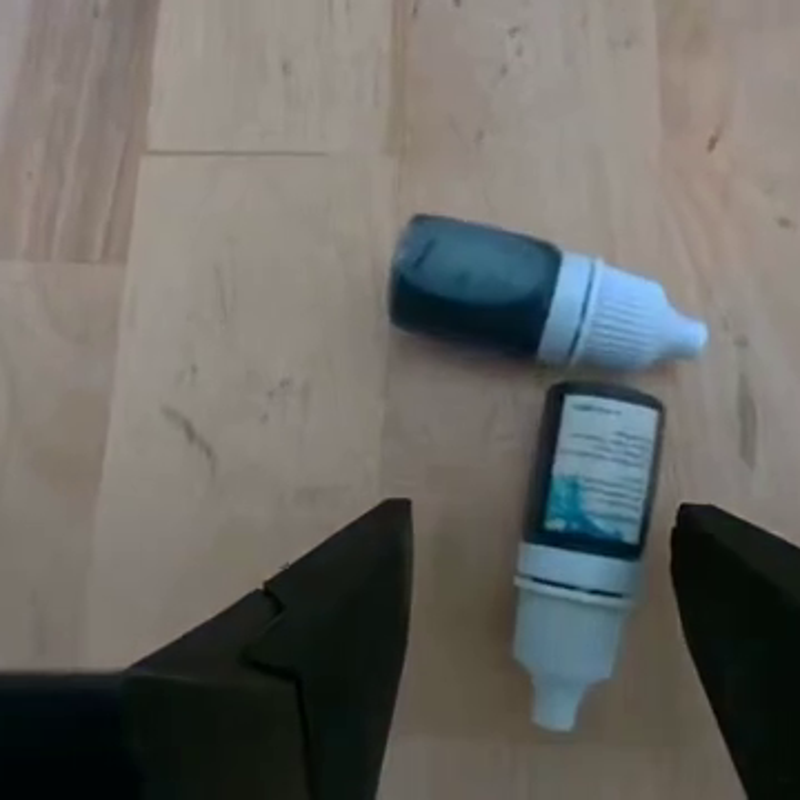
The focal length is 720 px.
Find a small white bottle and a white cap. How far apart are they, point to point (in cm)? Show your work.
Small white bottle: at (603, 421), depth ≈ 10.3 cm
White cap: at (616, 330), depth ≈ 10.9 cm
Offset across the image ≈ 1.4 cm
Depth offset = 10.9 - 10.3 = 0.6 cm
Straight-line distance = sqrt(offset across the image^2 + depth offset^2) = sqrt(1.4^2 + 0.6^2) = 1.5 cm
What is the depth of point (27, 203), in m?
0.132
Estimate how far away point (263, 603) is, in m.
0.071
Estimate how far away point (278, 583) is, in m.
0.076
